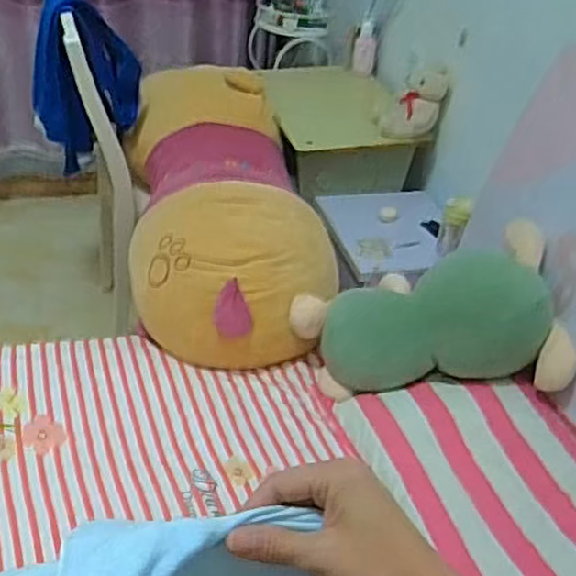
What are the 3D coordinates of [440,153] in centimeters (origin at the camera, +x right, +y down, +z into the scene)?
(44.2, -36.9, 215.0)

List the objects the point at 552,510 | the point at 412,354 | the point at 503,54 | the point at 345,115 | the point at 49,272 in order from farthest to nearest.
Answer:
the point at 49,272 → the point at 345,115 → the point at 503,54 → the point at 412,354 → the point at 552,510

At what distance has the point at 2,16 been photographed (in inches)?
104.26

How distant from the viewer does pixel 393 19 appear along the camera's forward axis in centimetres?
246.1

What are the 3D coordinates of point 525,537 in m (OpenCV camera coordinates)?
(0.394, 0.418, 1.102)

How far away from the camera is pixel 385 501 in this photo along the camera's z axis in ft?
1.111

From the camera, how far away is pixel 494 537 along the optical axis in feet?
3.677

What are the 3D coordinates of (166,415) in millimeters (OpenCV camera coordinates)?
(-258, 274, 1423)

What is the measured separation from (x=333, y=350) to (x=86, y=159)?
1026 millimetres

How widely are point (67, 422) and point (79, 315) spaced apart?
37.25 inches

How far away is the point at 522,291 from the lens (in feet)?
4.495

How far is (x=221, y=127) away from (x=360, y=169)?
44.6 cm

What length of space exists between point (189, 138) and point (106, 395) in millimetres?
936

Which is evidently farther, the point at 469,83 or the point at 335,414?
the point at 469,83

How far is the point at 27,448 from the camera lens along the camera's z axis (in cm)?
130.5

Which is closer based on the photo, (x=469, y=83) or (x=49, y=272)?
(x=469, y=83)

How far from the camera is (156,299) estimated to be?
1.499 metres

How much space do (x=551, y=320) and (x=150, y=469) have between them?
84.8cm

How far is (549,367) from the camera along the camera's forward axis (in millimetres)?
1374

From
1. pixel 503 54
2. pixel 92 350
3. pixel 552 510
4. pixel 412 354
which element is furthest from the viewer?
pixel 503 54

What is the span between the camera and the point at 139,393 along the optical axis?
1.471 meters

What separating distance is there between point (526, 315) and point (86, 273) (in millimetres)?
1672

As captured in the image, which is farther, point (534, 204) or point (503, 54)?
point (503, 54)
